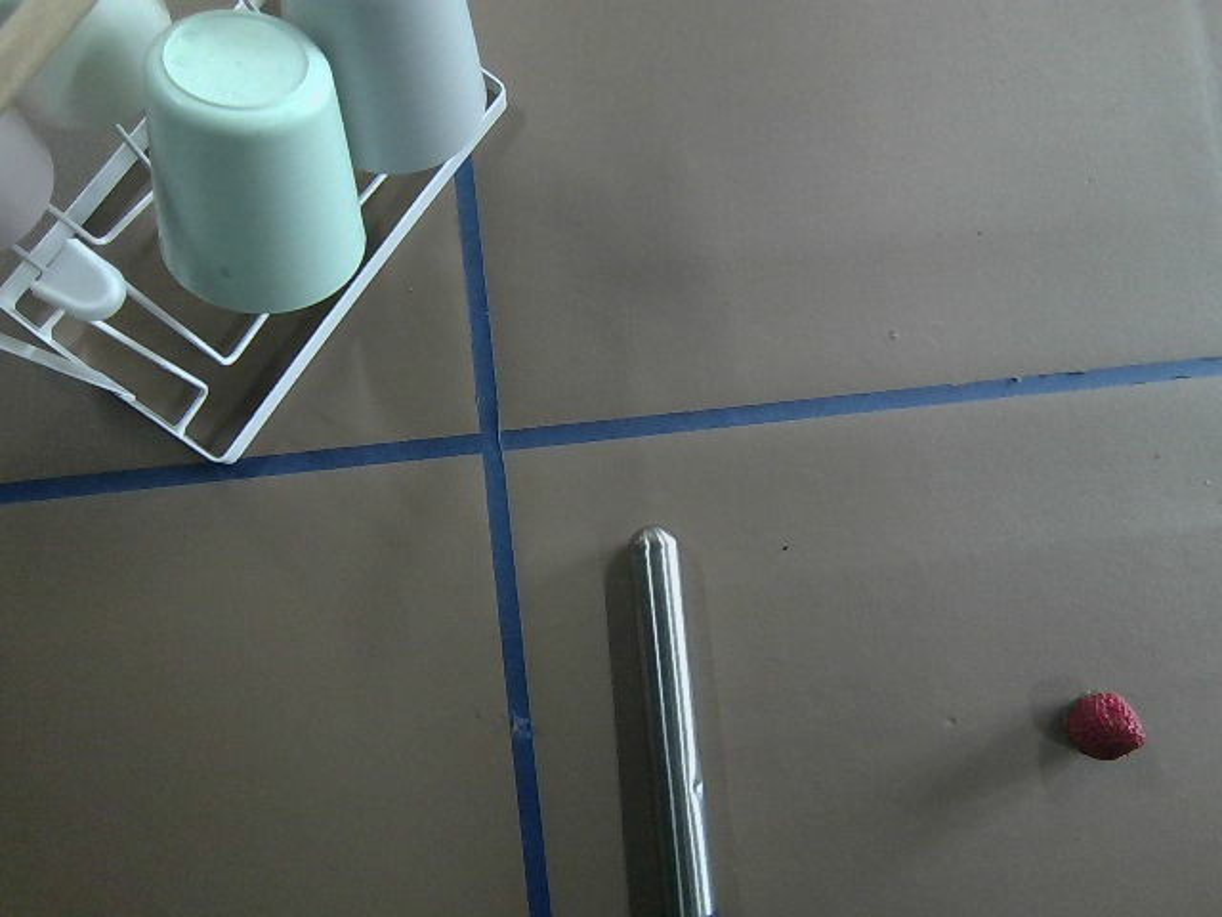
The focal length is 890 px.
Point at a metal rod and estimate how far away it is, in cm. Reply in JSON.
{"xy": [655, 549], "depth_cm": 41.0}
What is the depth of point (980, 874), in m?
0.421
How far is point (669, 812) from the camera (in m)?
0.400
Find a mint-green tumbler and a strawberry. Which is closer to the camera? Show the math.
Mint-green tumbler: at (260, 228), depth ≈ 30.5 cm
Strawberry: at (1104, 726), depth ≈ 40.6 cm
Compare the depths: 30.5 < 40.6
Closer: mint-green tumbler
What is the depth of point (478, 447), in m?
0.426
